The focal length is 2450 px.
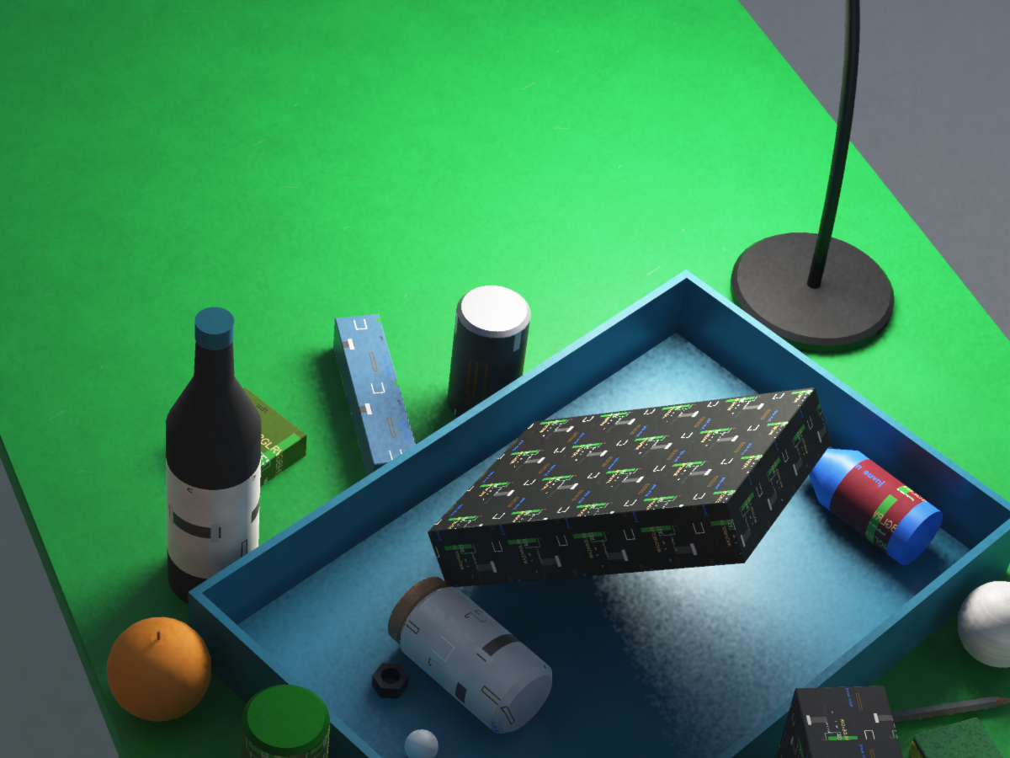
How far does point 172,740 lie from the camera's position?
1.958m

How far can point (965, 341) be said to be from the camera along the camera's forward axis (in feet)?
7.775

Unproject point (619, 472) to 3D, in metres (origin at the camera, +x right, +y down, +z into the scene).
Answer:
(0.093, 0.076, 1.990)

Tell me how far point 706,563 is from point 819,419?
0.665 ft

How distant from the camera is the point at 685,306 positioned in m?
2.309

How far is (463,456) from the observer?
2165 mm

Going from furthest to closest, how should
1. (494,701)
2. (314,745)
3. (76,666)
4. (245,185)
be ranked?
(76,666) → (245,185) → (494,701) → (314,745)

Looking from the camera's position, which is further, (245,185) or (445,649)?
(245,185)

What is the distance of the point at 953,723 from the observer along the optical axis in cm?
201.1

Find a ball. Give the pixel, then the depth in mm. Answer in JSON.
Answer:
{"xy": [421, 744], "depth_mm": 1943}

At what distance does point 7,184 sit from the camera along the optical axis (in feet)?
7.891

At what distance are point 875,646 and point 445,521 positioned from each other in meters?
0.367

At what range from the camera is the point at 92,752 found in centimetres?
305.7

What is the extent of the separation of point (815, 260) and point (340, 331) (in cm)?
46.7

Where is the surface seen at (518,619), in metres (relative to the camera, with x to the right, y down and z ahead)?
(0.012, 0.203, 2.074)

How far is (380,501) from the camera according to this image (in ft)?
6.898

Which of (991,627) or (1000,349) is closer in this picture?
(991,627)

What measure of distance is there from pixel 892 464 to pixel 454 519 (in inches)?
17.13
